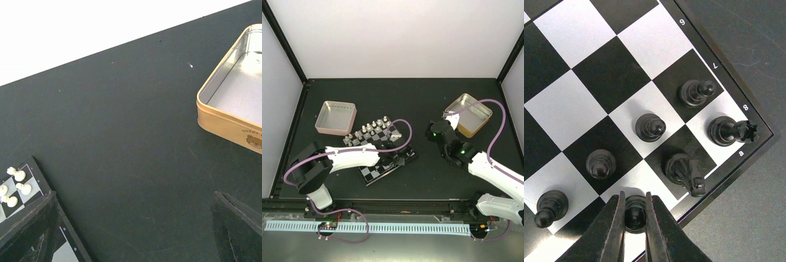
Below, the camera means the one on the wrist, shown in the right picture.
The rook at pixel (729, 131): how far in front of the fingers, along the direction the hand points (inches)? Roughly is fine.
approximately 1 in
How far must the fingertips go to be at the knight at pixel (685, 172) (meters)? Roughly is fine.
approximately 0.03 m
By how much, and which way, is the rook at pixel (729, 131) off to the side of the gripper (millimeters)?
49 mm to the right
